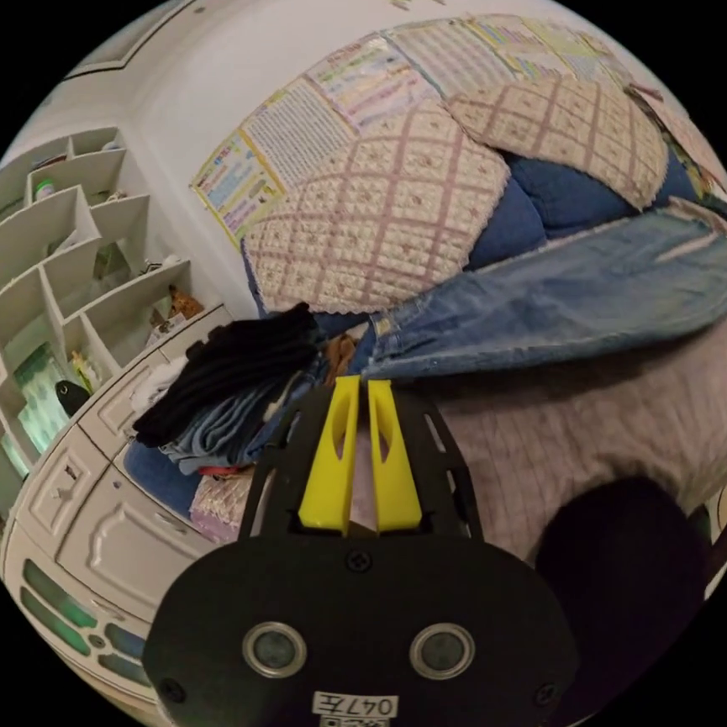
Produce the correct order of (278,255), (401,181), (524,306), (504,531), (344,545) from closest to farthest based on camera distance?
(344,545) < (504,531) < (524,306) < (401,181) < (278,255)

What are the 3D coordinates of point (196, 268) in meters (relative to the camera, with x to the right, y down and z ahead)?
(-1.309, -0.769, 1.512)

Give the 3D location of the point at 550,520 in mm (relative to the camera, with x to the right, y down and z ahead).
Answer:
(229, 186, 192)

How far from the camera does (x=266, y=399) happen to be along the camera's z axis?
54.9 cm

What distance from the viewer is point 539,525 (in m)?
0.196

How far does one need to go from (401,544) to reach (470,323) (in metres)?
0.523

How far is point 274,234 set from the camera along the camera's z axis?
1046 millimetres

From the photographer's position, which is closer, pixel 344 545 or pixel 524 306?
pixel 344 545

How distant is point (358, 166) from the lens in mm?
803

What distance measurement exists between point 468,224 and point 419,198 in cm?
20.5

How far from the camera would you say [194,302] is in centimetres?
154.4

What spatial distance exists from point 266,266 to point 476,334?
1.064 m

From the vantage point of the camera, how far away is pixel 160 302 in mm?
1455

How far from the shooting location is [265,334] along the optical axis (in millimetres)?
522

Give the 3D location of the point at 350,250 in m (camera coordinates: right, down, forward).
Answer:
(-0.050, -0.451, 0.892)

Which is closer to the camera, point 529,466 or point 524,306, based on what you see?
point 529,466

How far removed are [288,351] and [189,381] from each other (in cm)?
24.1

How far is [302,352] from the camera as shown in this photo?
1.939ft

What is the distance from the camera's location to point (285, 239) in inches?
40.23

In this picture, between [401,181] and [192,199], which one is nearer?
[401,181]

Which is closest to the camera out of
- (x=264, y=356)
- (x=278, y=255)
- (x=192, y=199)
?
(x=264, y=356)

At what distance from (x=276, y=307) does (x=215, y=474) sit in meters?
0.792

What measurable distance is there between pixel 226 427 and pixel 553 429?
0.559 metres
